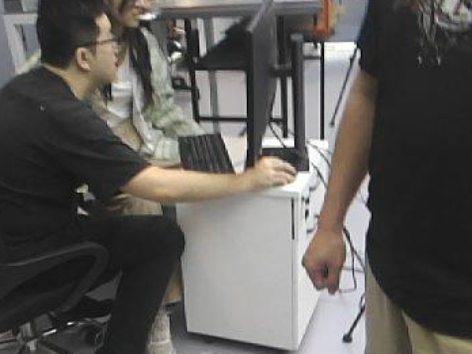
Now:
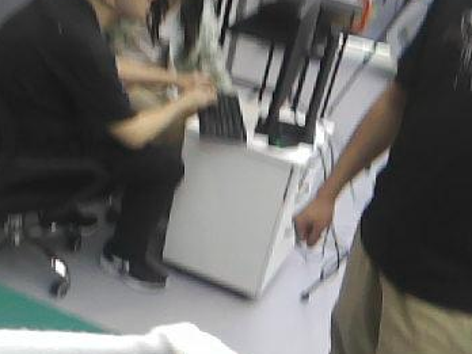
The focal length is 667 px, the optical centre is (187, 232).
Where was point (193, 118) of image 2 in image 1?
[179, 171]
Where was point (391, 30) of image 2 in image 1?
hidden
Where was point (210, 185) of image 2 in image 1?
[214, 240]
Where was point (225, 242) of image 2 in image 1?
[246, 295]
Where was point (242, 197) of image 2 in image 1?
[249, 245]
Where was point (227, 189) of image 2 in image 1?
[232, 240]
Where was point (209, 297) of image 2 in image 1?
out of view
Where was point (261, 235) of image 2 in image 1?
[280, 279]
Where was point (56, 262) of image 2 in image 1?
out of view
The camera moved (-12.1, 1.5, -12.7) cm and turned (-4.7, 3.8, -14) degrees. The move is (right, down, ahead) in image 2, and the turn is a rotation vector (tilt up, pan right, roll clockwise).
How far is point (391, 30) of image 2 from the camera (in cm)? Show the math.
In image 1: hidden, so can't triangulate
Depth ≈ 425.4 cm
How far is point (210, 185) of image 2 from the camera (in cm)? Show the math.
In image 1: (214, 240)
Lens distortion: small
Corrected for the turn = (214, 240) rotated by (4.7, -3.8, 14) degrees = (174, 187)
Disparity in x = 174 - 210 = -36 px
Pixels from centre = 174 - 187 = -13 px
Depth = (focal length * move right - pixels from centre * move ahead) / disparity = (667 * (-12.1) - (-13) * (-12.7)) / (-36) = (-8070.7 - 165.1) / (-36) = -8235.8 / (-36) = 228.8 cm
